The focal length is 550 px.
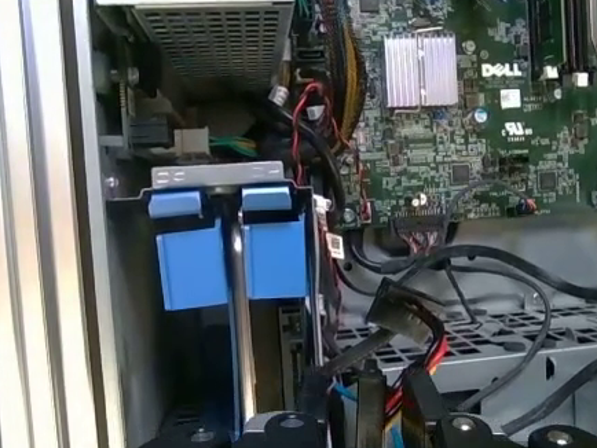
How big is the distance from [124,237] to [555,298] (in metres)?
0.276

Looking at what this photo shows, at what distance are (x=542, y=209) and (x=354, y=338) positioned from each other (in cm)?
14.8

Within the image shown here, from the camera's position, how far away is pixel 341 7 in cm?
26.0

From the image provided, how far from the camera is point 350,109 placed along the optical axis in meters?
0.266

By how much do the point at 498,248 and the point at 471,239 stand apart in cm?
2.1

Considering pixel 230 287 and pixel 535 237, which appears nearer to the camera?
pixel 230 287

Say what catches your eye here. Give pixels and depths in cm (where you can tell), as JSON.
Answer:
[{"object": "small black wire connector", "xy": [372, 412]}, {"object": "perforated metal cage", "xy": [505, 336], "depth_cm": 29.0}]

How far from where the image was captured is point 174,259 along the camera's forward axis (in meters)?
0.186

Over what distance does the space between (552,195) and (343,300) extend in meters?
0.150

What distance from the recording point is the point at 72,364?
343mm

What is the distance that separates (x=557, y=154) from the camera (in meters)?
0.339

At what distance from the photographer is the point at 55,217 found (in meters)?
0.338

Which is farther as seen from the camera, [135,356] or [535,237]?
[535,237]

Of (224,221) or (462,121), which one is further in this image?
(462,121)

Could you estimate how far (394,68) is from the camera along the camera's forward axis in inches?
12.70

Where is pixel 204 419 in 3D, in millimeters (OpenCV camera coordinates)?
(-45, 93, 260)

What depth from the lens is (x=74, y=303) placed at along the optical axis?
34.2cm

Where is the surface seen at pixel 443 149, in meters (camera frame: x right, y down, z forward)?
(0.090, -0.046, 0.332)
